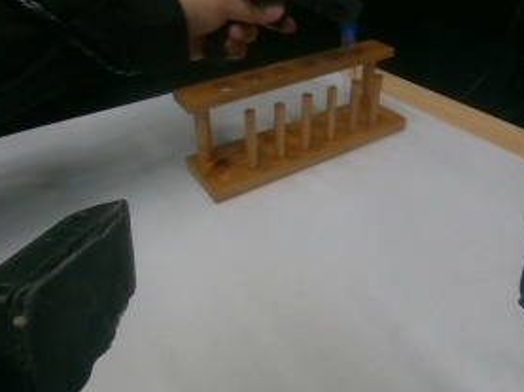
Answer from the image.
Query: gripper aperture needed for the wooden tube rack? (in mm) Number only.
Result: 105
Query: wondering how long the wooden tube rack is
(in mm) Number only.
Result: 197
